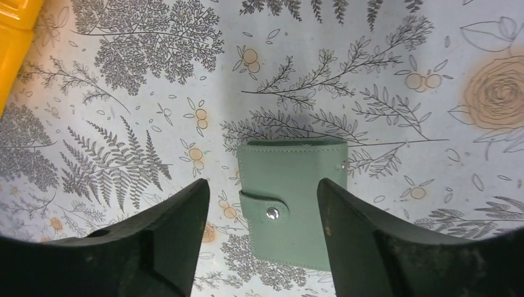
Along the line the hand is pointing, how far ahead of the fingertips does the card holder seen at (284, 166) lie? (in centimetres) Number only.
3.0

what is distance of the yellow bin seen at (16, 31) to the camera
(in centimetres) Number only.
19.1

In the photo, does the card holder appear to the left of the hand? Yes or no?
No.

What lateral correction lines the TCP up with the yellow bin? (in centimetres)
left: 17.8

